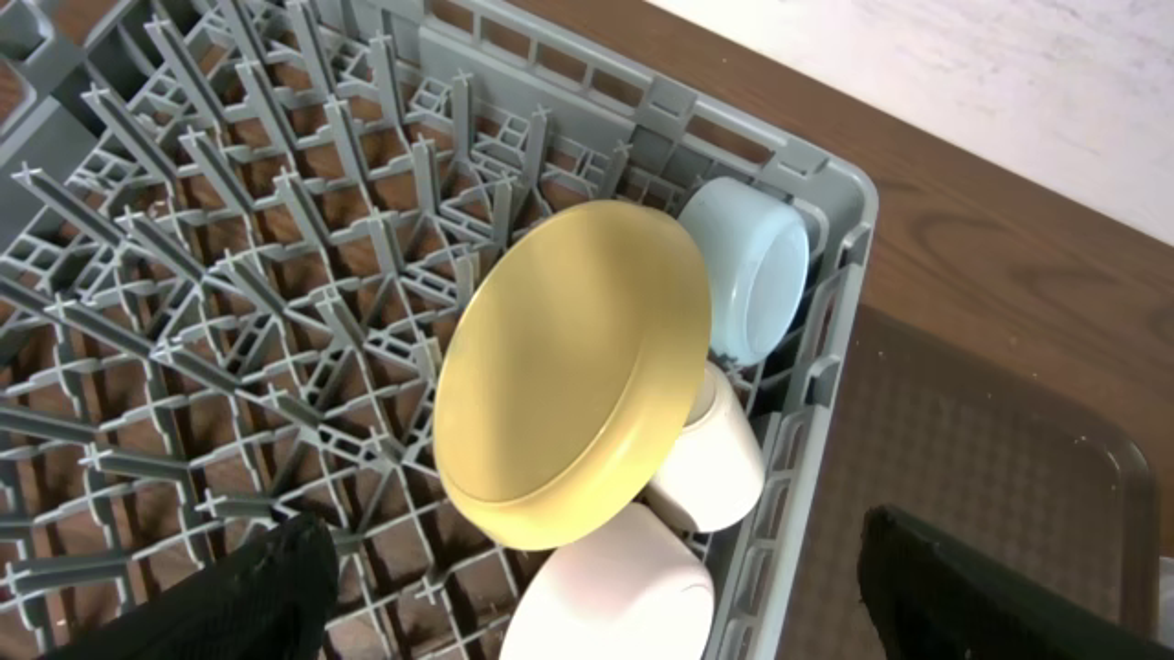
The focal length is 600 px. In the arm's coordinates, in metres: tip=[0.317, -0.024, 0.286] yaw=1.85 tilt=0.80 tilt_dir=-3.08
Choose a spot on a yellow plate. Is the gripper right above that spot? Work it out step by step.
Yellow plate: pixel (573, 373)
Going straight down, the gripper lands at: (497, 534)
Gap right in the picture ≈ 0.027 m
Gap up in the picture ≈ 0.068 m
Picture right, in the arm's axes = (cos(yaw), sin(yaw)) = (cos(1.85), sin(1.85)) = (-0.276, 0.961)
Picture up, in the arm's axes = (-sin(yaw), cos(yaw)) = (-0.961, -0.276)
Move = gap right × picture right + gap up × picture up = 0.027 × (-0.276, 0.961) + 0.068 × (-0.961, -0.276) = (-0.073, 0.007) m
New position = tip + move = (0.317, -0.024) + (-0.073, 0.007) = (0.244, -0.017) m
Distance to move = √((-0.073)² + 0.007²) = 0.073 m
Lined up (within 0.02 m)? 0.073 ≥ 0.02, so no
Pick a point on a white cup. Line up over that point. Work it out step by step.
White cup: pixel (703, 492)
Going straight down, the gripper lands at: (497, 534)
Gap right in the picture ≈ 0.109 m
Gap up in the picture ≈ 0.023 m
Picture right, in the arm's axes = (cos(yaw), sin(yaw)) = (cos(1.85), sin(1.85)) = (-0.276, 0.961)
Picture up, in the arm's axes = (-sin(yaw), cos(yaw)) = (-0.961, -0.276)
Move = gap right × picture right + gap up × picture up = 0.109 × (-0.276, 0.961) + 0.023 × (-0.961, -0.276) = (-0.052, 0.098) m
New position = tip + move = (0.317, -0.024) + (-0.052, 0.098) = (0.265, 0.074) m
Distance to move = √((-0.052)² + 0.098²) = 0.111 m
Lined up already (within 0.02 m)? 0.111 ≥ 0.02, so no
